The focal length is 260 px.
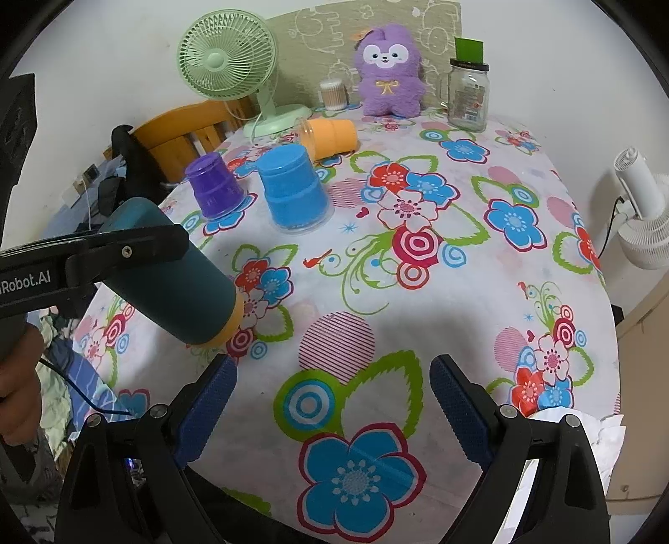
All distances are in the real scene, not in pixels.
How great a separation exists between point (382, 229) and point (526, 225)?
0.171 meters

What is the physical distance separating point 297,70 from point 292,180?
0.502 metres

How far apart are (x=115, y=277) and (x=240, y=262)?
0.169 meters

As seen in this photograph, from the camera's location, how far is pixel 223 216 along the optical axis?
1.060 ft

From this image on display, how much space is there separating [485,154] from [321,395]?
40.3 centimetres

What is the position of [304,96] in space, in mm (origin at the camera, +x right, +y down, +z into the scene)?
(-74, -493, 531)

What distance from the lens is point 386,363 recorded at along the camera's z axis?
179 mm

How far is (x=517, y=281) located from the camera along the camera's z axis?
19.1 cm

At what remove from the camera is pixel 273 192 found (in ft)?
0.782

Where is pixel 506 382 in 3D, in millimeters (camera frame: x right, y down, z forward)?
(128, 70, 149)

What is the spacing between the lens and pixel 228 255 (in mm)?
276

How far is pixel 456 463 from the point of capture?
12.7 cm

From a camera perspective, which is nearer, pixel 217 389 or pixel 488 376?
pixel 217 389

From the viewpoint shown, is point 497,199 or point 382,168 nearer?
point 497,199

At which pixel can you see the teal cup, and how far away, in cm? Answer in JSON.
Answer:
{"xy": [176, 285], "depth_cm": 13.0}

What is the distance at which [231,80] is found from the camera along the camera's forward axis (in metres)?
0.345

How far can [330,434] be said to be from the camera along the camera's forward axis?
0.156m

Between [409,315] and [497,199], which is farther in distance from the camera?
[497,199]
